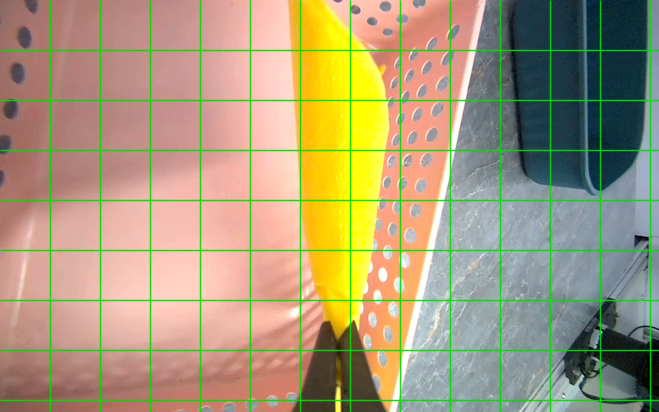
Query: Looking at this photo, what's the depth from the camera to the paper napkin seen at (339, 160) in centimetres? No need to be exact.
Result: 7
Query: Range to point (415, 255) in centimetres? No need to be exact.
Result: 14
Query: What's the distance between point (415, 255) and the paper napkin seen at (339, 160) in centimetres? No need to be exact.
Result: 9
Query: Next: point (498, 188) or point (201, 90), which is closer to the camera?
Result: point (201, 90)
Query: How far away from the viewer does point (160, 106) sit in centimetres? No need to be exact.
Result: 14
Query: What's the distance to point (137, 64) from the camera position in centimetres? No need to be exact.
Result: 13
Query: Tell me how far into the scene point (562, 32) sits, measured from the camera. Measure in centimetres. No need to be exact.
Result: 22
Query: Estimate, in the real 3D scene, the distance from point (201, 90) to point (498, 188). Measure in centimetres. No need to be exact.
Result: 33
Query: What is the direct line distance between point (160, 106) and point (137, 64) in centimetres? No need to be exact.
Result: 2
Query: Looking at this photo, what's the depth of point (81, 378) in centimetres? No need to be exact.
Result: 14
